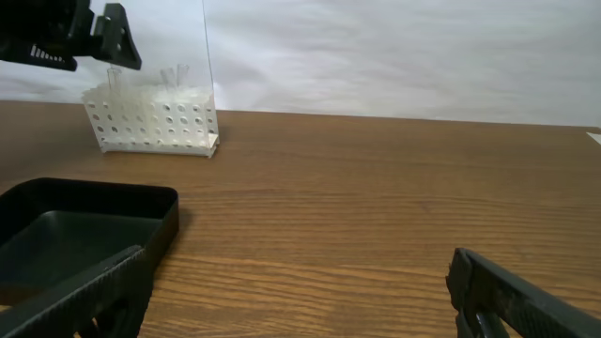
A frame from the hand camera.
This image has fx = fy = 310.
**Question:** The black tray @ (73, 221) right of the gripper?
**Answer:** no

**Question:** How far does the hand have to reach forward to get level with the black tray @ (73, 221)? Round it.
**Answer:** 20 cm forward.

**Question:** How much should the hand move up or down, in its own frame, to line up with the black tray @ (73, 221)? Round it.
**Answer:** 14 cm down.

